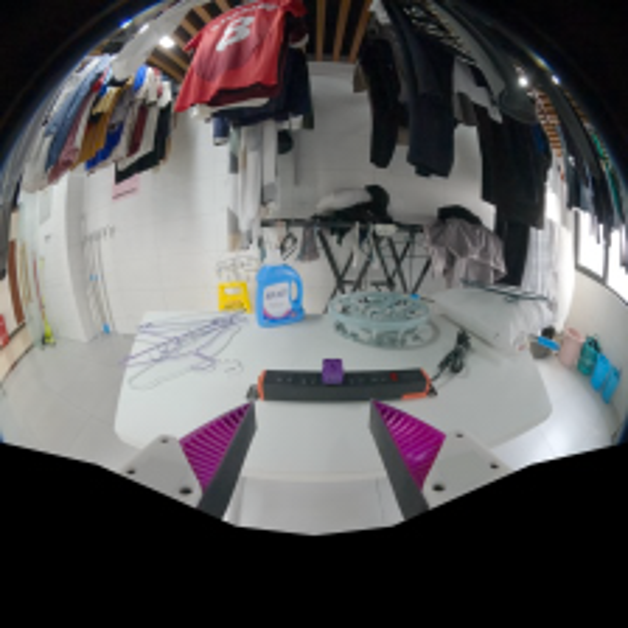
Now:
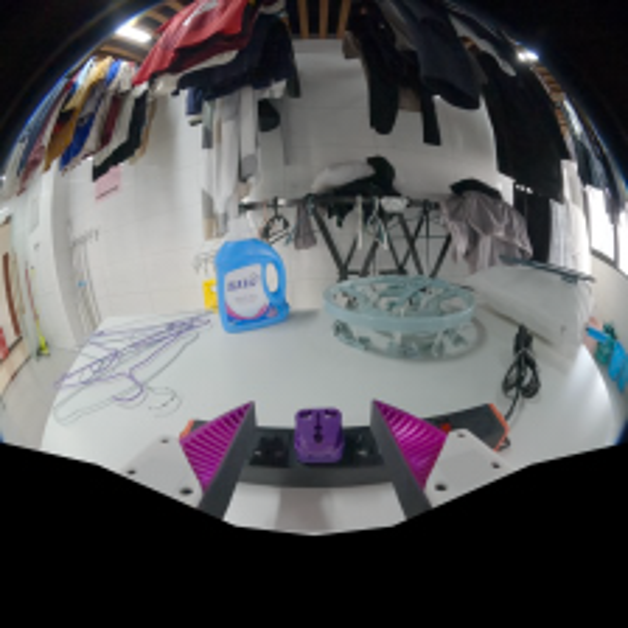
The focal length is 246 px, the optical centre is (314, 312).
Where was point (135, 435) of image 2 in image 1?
[217, 387]
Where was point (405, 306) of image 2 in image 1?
[382, 314]
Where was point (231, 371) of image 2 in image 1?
[272, 350]
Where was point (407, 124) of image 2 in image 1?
[403, 156]
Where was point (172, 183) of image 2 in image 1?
[191, 192]
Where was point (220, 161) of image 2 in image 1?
[245, 186]
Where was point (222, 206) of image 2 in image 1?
[246, 225]
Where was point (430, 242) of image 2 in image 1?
[414, 261]
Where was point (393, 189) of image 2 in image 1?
[387, 214]
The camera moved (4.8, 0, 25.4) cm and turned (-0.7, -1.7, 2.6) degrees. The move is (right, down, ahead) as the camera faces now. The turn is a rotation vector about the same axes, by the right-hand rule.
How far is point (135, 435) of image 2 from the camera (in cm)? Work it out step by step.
Same point in image 1: (217, 387)
Lens distortion: too large to triangulate
Depth by eye ≈ 21.6 cm
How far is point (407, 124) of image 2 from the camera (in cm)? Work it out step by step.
Same point in image 1: (403, 156)
Lens distortion: too large to triangulate
Depth by eye ≈ 121.2 cm
